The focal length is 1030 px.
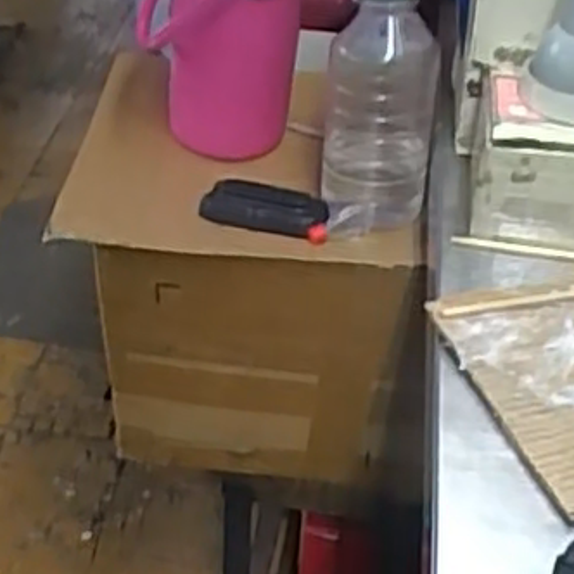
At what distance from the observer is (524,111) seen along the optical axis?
0.73m

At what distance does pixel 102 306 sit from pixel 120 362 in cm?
6.7

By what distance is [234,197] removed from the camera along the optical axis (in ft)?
2.98

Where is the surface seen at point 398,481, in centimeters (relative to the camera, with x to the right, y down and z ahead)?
(11.0, 19.2, 103.2)

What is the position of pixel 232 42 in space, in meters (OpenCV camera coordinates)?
(-0.049, -0.219, 0.913)

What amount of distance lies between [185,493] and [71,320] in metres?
0.46

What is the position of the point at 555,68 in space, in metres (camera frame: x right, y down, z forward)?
(0.190, -0.155, 0.734)

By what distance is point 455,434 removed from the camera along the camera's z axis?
60.5 cm

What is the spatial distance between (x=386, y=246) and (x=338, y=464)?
0.26m

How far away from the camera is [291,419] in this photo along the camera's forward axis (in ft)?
3.27

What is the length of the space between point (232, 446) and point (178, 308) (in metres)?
0.18

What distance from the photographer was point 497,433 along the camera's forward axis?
60.5 centimetres

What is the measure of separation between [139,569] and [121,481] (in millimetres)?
138

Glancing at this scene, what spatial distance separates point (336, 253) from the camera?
876 mm

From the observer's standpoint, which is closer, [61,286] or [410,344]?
[410,344]

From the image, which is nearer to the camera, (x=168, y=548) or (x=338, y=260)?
(x=338, y=260)

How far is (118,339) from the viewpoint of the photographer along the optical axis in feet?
3.20

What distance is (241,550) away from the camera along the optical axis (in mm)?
1236

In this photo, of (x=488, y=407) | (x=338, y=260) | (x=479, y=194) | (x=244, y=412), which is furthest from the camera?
(x=244, y=412)

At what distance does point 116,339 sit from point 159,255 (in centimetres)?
12.3

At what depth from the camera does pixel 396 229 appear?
0.93 m

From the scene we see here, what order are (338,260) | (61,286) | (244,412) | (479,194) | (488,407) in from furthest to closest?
1. (61,286)
2. (244,412)
3. (338,260)
4. (479,194)
5. (488,407)

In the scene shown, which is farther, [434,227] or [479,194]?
[434,227]
